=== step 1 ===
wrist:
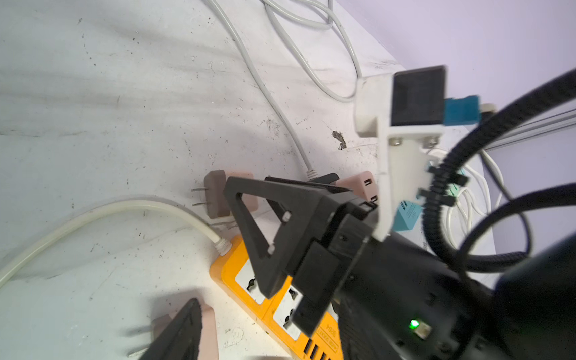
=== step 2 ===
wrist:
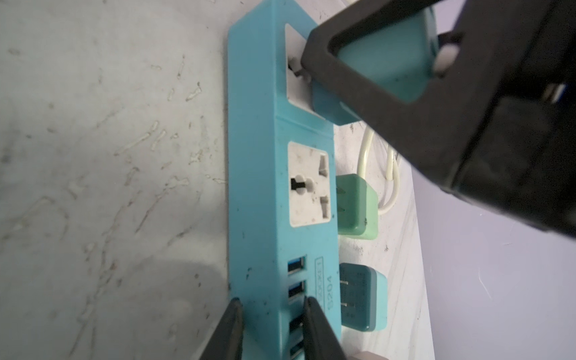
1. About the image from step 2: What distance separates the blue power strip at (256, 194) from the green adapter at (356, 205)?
0.093 metres
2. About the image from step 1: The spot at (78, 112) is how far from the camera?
0.176 metres
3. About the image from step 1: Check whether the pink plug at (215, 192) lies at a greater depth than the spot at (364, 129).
yep
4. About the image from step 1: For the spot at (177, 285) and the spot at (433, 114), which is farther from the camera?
the spot at (177, 285)
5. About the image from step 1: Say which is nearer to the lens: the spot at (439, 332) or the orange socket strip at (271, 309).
the spot at (439, 332)
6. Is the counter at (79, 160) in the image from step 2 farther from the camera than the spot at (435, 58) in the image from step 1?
nope
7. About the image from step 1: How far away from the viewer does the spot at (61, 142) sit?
0.166 metres
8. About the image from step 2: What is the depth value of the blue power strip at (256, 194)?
0.096 metres
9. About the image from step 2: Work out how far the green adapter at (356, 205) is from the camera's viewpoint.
0.164 metres
